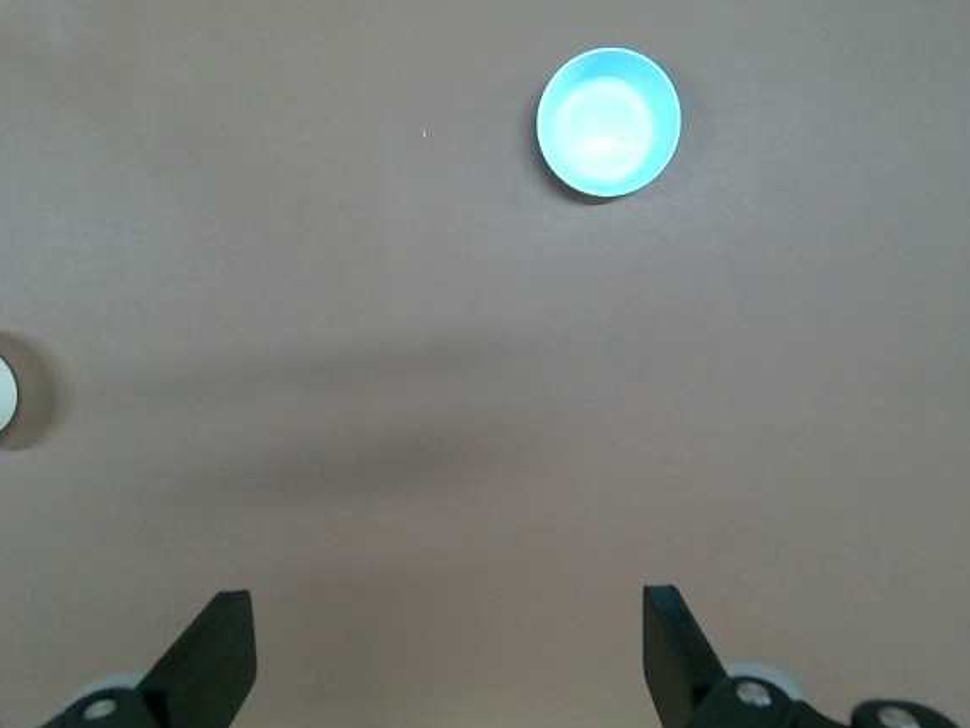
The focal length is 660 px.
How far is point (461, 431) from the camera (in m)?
0.635
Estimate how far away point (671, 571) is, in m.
0.649
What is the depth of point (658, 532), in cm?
64.3
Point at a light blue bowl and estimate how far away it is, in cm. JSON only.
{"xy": [608, 108], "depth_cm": 58.5}
